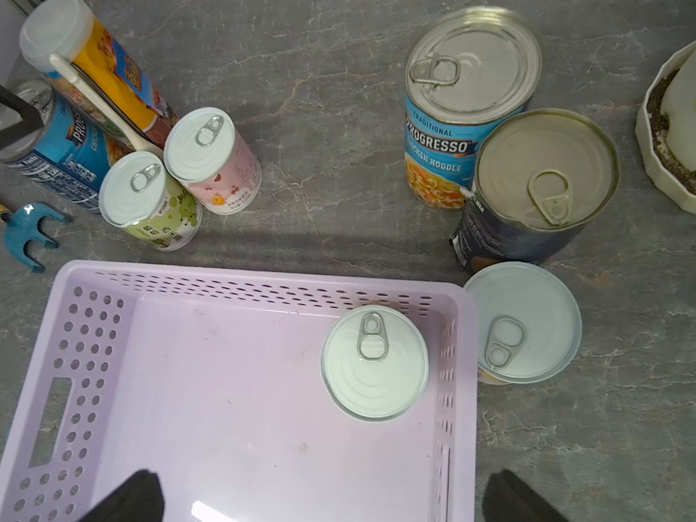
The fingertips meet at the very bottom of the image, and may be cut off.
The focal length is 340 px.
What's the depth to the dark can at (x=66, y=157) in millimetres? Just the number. 321
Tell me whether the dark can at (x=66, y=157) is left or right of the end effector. left
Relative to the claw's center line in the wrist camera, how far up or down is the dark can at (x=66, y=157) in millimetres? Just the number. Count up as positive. 54
